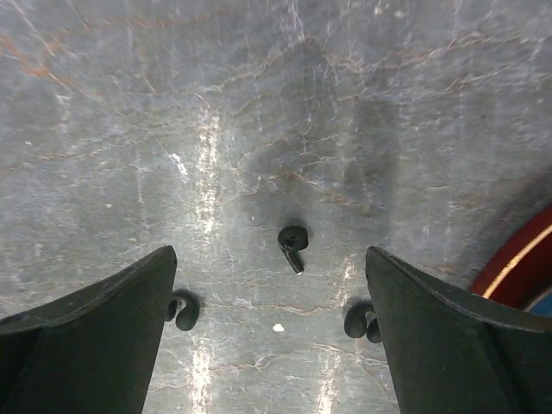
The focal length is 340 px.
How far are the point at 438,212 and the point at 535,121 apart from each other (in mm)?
65

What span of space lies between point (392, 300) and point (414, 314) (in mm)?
17

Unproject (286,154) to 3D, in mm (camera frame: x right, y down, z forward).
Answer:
(7, -30, 192)

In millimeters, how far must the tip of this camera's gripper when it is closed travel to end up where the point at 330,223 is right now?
63

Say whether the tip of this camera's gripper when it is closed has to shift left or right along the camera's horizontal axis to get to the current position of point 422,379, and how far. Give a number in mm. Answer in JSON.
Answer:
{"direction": "right", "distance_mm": 43}

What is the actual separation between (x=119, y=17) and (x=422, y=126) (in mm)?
174

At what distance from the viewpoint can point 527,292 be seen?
0.568ft

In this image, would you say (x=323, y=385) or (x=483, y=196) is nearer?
(x=483, y=196)

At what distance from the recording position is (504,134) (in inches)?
6.85

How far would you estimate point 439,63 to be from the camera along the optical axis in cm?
16.9

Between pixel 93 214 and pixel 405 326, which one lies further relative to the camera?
pixel 93 214

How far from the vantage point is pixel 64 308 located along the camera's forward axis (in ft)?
0.271

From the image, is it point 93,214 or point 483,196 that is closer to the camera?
point 483,196

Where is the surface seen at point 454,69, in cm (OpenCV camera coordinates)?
(9.1, -7.0, 16.9)

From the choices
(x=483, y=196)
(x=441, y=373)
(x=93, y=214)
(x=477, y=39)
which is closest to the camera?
(x=441, y=373)

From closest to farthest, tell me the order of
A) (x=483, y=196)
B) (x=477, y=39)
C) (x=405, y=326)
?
1. (x=405, y=326)
2. (x=477, y=39)
3. (x=483, y=196)

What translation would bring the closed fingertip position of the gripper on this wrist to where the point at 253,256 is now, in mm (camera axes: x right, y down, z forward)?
(-11, 10, 63)

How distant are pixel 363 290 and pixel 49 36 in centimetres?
23.7

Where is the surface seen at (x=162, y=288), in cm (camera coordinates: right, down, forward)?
(-4.4, 3.2, 13.2)

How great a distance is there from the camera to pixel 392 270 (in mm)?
116

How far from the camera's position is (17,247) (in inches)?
9.19

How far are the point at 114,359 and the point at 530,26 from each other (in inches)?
8.70

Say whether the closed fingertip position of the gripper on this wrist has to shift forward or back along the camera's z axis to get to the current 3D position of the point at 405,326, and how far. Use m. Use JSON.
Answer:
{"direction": "back", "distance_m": 0.044}

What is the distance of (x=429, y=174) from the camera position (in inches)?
7.26

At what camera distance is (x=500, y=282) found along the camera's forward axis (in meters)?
0.173

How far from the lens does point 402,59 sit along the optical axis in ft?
0.559

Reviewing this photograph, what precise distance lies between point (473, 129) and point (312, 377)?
7.28 inches
